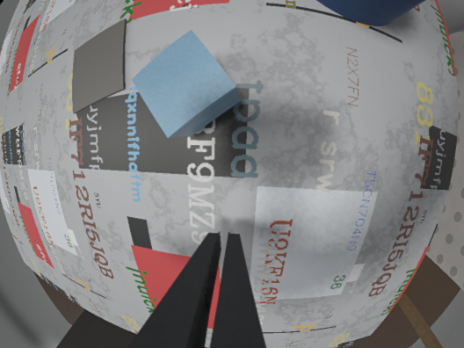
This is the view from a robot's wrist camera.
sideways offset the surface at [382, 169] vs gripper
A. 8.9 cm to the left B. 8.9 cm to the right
B. 8.9 cm to the right
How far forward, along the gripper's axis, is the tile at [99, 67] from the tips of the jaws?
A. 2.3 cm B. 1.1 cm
A. 2.3 cm
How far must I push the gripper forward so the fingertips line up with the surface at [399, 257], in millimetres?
11 mm.
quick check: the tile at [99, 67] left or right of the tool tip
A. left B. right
A. left
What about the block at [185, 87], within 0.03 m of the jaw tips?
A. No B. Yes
A. No
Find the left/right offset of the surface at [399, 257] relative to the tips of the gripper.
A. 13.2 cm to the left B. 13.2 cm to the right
B. 13.2 cm to the right
